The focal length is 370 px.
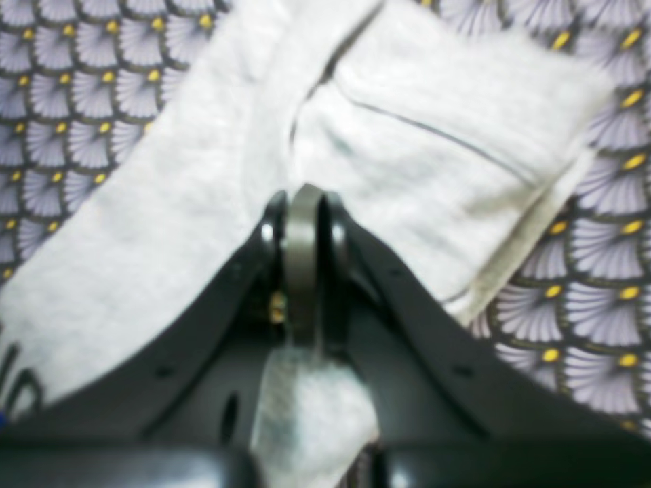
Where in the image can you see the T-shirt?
(459,136)

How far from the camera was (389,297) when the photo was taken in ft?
0.252

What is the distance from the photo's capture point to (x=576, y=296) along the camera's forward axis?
0.514 ft

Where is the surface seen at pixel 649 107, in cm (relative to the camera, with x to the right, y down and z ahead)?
(13.4, -5.7, 15.5)

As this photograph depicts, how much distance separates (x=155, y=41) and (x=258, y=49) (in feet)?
0.231

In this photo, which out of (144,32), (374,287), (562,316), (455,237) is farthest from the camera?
(144,32)

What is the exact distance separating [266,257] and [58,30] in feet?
0.740

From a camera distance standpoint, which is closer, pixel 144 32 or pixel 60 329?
pixel 60 329

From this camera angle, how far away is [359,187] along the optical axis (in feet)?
0.459

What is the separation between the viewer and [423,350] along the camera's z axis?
0.063m

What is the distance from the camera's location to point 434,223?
0.434ft

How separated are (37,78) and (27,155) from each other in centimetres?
4.6

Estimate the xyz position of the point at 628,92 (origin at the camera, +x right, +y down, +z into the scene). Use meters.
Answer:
(0.126, -0.063, 0.156)

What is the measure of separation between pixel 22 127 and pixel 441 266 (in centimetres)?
24.6

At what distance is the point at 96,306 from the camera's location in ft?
0.473

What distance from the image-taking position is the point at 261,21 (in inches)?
6.90

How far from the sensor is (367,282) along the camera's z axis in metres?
0.086

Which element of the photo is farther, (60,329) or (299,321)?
(60,329)
